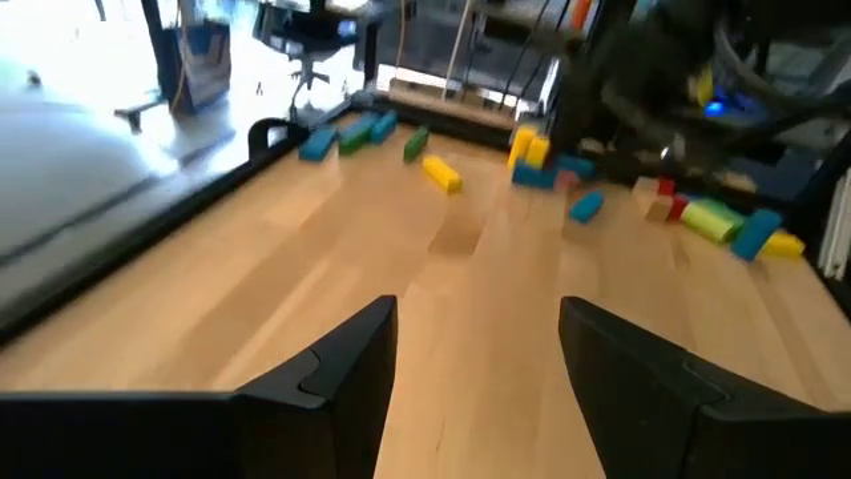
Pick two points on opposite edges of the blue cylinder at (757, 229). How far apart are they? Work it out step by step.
True size ≈ 6.4 cm
Endpoints: (737, 256), (771, 212)
Size in the image = √((771 − 737)² + (256 − 212)²) = 56 px
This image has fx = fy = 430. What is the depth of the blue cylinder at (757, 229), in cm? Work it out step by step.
Depth = focal length × true size / size in the image = 430 × 6.4 / 56 = 49.1 cm
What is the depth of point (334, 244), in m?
0.450
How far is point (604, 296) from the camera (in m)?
0.445
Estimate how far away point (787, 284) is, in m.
0.510
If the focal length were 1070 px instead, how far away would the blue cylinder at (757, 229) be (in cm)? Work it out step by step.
Depth = focal length × true size / size in the image = 1070 × 6.4 / 56 = 122.3 cm
